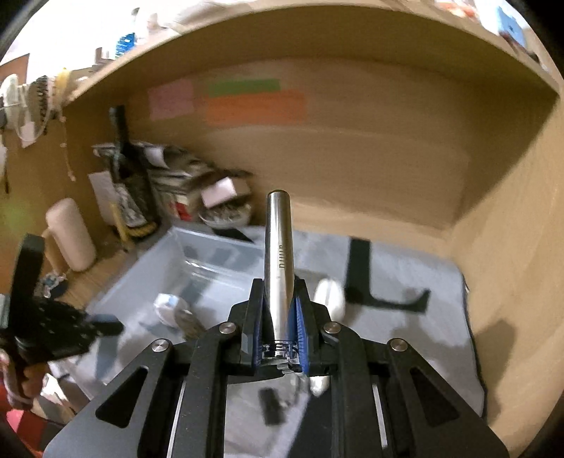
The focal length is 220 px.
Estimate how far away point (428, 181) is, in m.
0.32
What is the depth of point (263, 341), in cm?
8.8
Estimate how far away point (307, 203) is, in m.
0.43
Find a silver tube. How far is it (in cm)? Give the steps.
Pixel: (279, 248)
Edge pixels: (264, 265), (293, 265)
Size in pixels = 293 − 264 = 29 px
Real size ≈ 1.5 cm
Depth = focal length × real size ÷ size in pixels = 220 × 1.5 ÷ 29 = 11.4 cm
